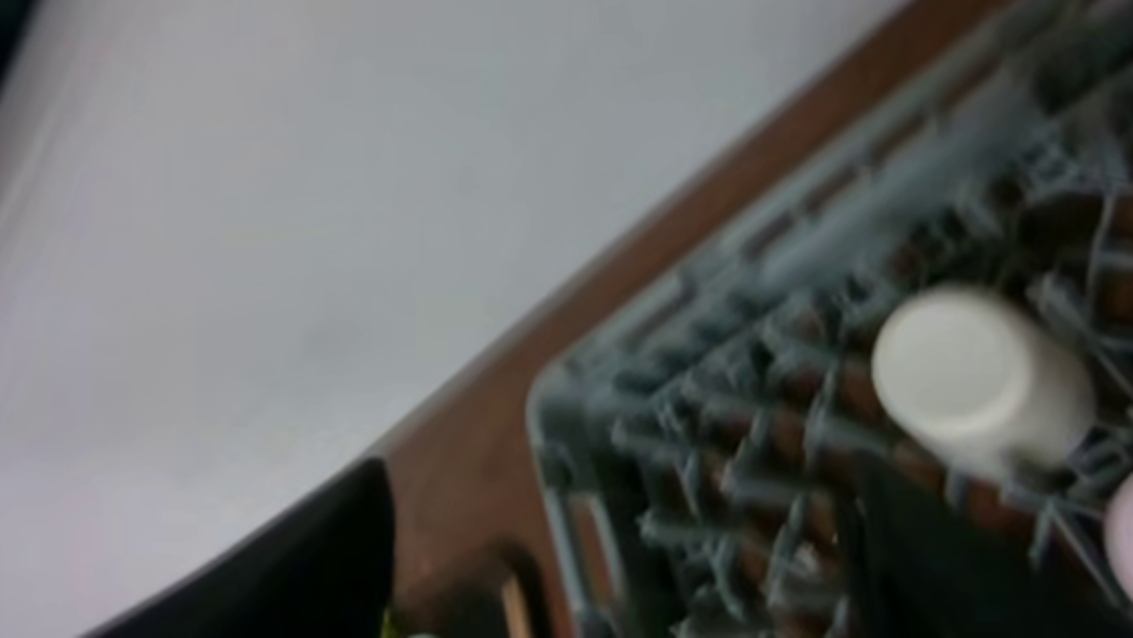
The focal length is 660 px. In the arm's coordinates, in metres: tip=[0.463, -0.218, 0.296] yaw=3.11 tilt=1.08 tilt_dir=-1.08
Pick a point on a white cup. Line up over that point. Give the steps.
White cup: pixel (983, 385)
Where the gripper would land: (1061, 557)
Gap right in the picture ≈ 0.009 m (measured parallel to the ground, though from here the point appears left of the landing spot)
Gap up in the picture ≈ 0.056 m
Picture right, in the arm's axes = (cos(yaw), sin(yaw)) = (cos(3.11), sin(3.11)) = (-1.000, 0.032)
Picture up, in the arm's axes = (-sin(yaw), cos(yaw)) = (-0.032, -1.000)
Move = gap right · picture right + gap up · picture up = 0.009 · (-1.000, 0.032) + 0.056 · (-0.032, -1.000) = (-0.011, -0.056) m
New position = tip + move = (0.463, -0.218) + (-0.011, -0.056) = (0.452, -0.274) m
Distance to move = √((-0.011)² + (-0.056)²) = 0.057 m
Already lined up (within 0.02 m)? 0.057 ≥ 0.02, so no
